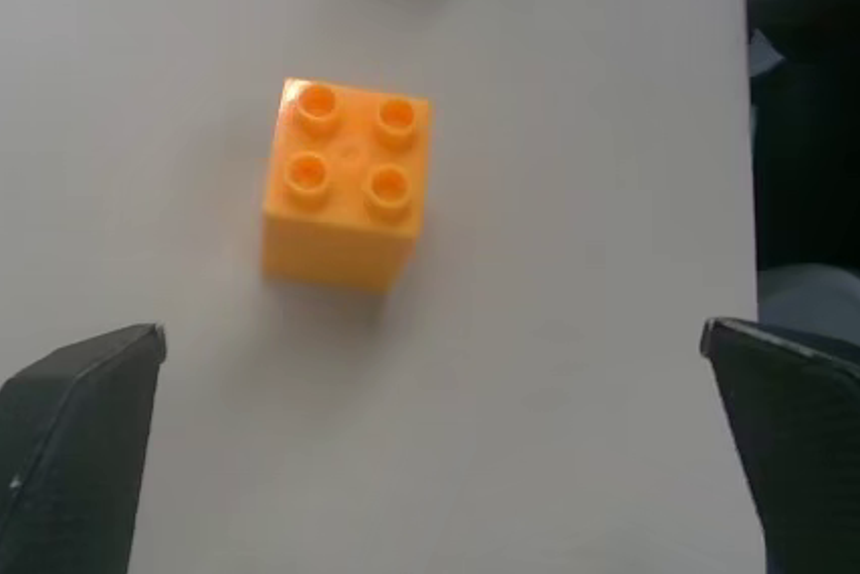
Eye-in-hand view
1. For a 20mm opening, is the orange-yellow cube narrow enough?
a: Yes
b: No
b: No
2. Along the viewing direction, how far away is the orange-yellow cube?
a: 336mm
b: 77mm
c: 160mm
c: 160mm
